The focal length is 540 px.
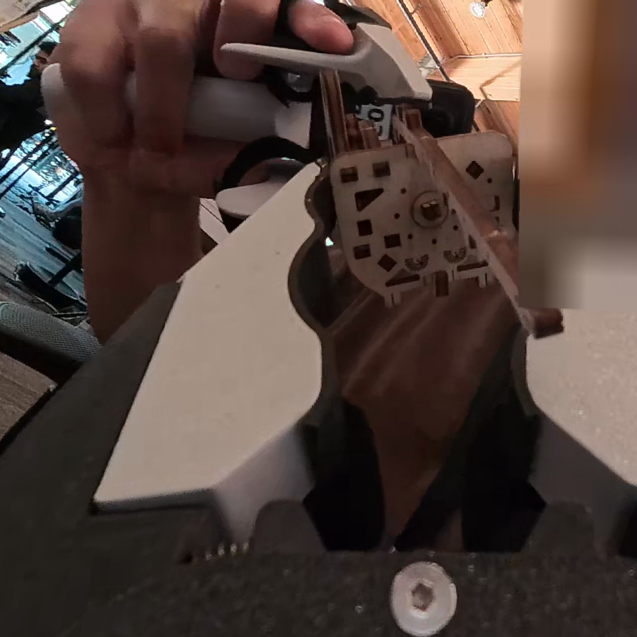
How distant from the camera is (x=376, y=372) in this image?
0.356 meters

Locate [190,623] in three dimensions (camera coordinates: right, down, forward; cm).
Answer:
(-1.0, 2.6, 5.7)

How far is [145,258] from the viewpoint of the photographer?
334 millimetres

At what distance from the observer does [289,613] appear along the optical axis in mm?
56

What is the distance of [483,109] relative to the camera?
14.303 ft

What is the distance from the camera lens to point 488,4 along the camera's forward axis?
10.757 feet

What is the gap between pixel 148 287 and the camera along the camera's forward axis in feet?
1.137

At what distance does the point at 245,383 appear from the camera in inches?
3.20

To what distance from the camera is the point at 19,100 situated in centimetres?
363.1

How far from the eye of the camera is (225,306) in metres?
0.094
